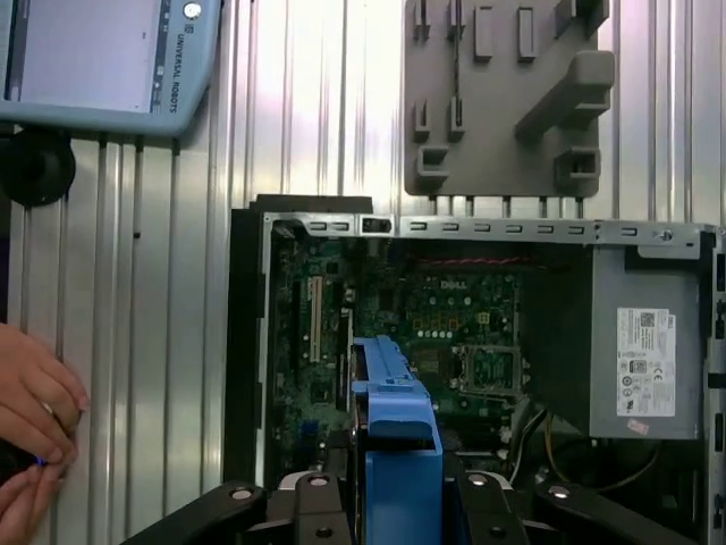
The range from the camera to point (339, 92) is 19.2 in.
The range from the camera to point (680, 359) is 12.7 in.
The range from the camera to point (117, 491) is 18.8 in.
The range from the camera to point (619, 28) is 19.3 in.
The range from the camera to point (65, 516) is 18.7 in.
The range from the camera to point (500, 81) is 18.8 in.
